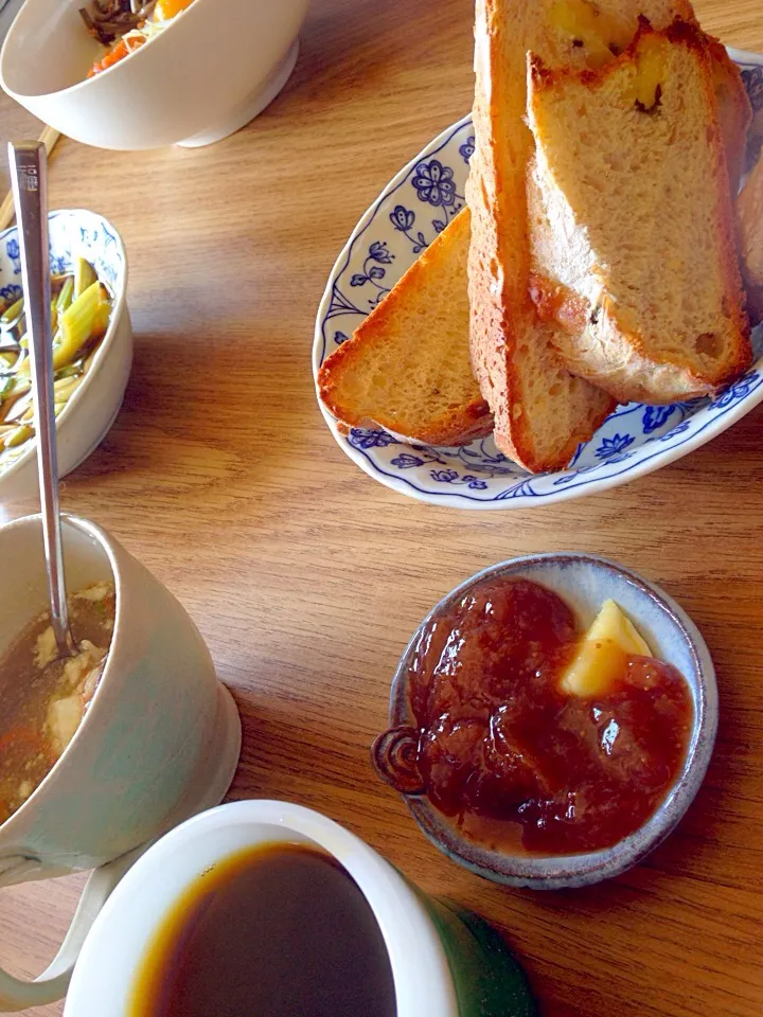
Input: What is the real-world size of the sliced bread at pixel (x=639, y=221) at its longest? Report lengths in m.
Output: It measures roughly 0.106 m.
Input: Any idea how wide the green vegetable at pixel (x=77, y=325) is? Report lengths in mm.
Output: Close to 14 mm.
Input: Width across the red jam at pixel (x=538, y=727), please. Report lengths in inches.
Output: 2.9 in
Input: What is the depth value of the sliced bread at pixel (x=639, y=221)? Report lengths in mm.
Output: It's 387 mm away.
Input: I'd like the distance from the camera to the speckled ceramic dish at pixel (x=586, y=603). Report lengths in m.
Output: 0.379 m or so.
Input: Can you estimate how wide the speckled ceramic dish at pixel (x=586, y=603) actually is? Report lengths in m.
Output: Around 0.086 m, I'd say.
